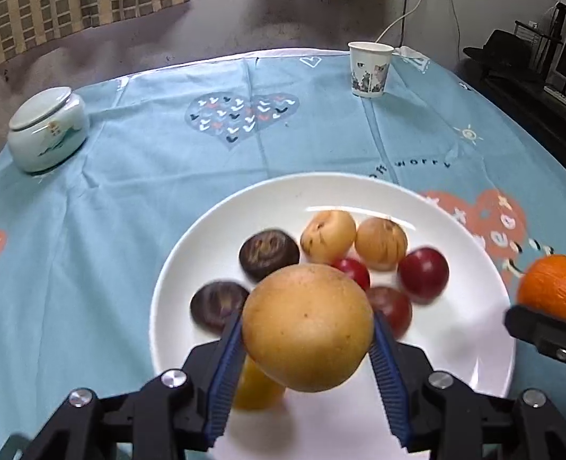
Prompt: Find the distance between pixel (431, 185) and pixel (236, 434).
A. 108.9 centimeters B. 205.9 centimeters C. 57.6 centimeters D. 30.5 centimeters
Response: D

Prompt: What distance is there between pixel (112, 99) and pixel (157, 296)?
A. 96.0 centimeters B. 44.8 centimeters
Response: B

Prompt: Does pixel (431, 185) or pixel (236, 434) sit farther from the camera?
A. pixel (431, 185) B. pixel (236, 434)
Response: A

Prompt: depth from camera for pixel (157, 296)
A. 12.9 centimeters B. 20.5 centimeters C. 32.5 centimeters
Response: B

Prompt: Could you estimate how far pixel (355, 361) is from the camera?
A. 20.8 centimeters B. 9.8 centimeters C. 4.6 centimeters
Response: B

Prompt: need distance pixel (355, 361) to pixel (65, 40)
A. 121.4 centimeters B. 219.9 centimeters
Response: A

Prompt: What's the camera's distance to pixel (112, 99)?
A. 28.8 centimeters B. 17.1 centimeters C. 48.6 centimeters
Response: C

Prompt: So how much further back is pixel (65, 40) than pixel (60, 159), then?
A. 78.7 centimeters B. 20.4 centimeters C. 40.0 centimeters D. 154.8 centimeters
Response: C

